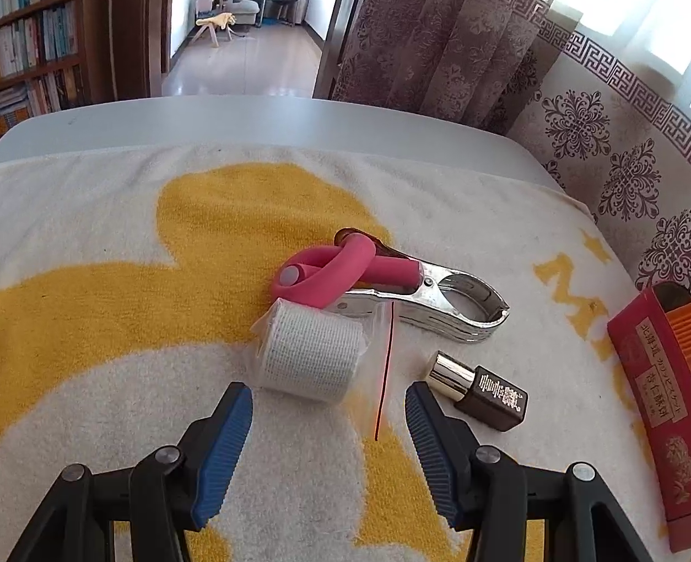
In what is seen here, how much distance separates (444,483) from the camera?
0.071 metres

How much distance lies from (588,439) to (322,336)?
7.64 inches

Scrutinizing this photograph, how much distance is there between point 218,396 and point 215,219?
115 millimetres

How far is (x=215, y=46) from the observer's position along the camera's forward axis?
2442 millimetres

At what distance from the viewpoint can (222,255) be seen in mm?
189

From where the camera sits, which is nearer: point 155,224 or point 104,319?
point 104,319

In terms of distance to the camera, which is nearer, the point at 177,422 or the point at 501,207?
the point at 177,422

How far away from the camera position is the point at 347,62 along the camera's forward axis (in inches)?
19.35

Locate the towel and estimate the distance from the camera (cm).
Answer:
[103,354], 13.3 cm

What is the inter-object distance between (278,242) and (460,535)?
192 mm

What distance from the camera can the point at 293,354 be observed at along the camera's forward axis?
0.126 metres

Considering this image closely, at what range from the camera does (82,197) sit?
0.630ft

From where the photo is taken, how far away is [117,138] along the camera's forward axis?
253 millimetres

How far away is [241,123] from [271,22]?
429.6cm

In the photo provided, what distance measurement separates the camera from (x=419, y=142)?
1.177 feet

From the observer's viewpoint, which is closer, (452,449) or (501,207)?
(452,449)

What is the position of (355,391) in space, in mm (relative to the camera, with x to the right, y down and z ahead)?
(5, 53, 157)

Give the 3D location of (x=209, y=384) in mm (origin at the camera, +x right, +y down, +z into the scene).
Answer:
(-62, 47, 141)
